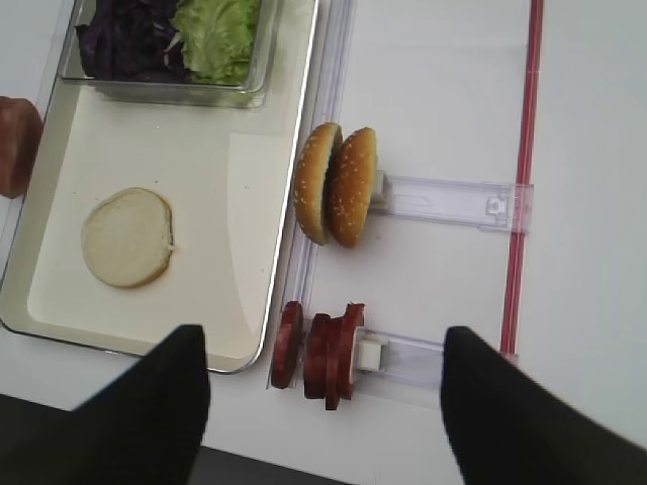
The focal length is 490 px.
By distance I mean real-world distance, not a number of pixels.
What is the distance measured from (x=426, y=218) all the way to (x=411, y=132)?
0.249ft

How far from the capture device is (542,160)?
39.3cm

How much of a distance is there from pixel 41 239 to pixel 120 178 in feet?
0.318

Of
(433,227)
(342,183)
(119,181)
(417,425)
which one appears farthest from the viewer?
(119,181)

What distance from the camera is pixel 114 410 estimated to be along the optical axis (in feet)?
0.263

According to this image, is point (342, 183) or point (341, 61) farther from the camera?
point (341, 61)

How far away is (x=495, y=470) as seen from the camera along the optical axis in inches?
3.44

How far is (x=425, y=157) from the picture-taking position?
41.4 cm

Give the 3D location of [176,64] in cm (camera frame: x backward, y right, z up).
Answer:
(-45.6, -13.8, 15.0)

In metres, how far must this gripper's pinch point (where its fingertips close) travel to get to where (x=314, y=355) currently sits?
0.235

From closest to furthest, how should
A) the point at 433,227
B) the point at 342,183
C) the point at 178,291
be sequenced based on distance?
1. the point at 342,183
2. the point at 433,227
3. the point at 178,291

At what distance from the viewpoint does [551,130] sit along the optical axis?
397 mm

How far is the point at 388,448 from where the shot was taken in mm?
376

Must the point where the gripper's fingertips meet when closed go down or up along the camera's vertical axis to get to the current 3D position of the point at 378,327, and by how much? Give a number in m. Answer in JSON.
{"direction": "down", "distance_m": 0.047}

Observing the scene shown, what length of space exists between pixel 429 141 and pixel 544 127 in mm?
90

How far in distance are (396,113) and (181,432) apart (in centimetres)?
36.6

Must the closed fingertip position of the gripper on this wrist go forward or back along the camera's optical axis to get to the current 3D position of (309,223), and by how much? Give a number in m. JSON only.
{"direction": "forward", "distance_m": 0.224}

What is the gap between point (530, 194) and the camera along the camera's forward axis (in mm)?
390

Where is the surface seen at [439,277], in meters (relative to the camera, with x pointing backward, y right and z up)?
(-0.392, 0.090, -0.040)

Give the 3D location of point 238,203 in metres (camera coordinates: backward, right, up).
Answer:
(-0.441, -0.079, 0.021)

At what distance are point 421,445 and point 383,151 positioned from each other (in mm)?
235

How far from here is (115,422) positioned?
3.01 inches

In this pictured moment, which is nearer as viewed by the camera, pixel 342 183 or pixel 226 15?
pixel 342 183

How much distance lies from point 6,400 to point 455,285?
42.0 centimetres

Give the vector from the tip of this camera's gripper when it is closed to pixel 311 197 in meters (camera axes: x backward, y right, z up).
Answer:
(-0.213, -0.010, 0.053)

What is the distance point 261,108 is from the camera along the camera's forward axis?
455 mm
